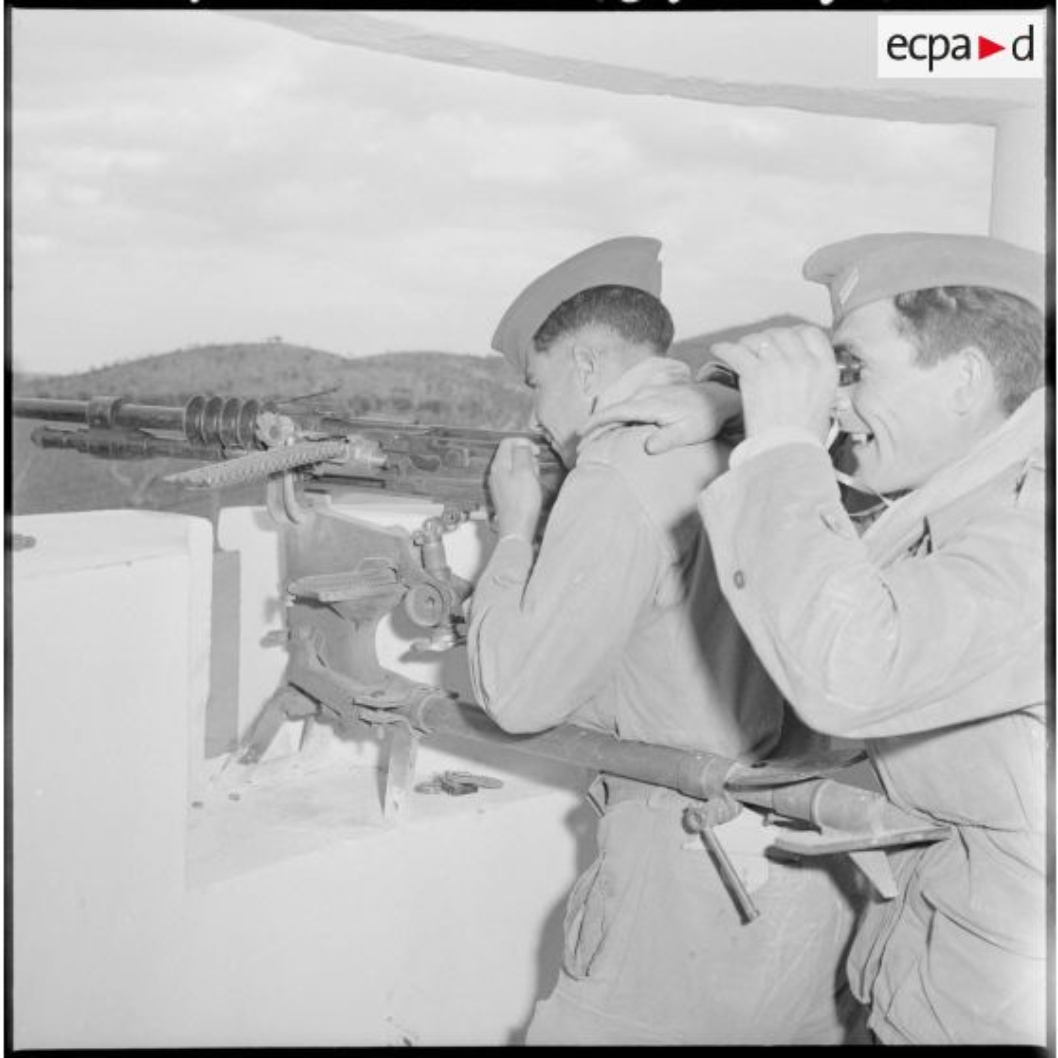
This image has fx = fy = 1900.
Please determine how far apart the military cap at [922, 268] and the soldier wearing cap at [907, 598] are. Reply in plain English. 0.41 metres
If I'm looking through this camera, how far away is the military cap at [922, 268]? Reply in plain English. 2.11 metres.
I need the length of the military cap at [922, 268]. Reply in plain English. Roughly 0.26 metres.
